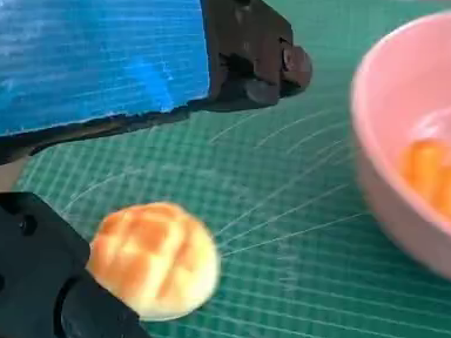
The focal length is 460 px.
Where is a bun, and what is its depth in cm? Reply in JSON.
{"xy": [155, 261], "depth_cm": 26.1}
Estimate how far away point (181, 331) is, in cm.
28.0
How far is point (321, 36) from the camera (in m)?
0.432
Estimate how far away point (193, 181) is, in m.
0.342
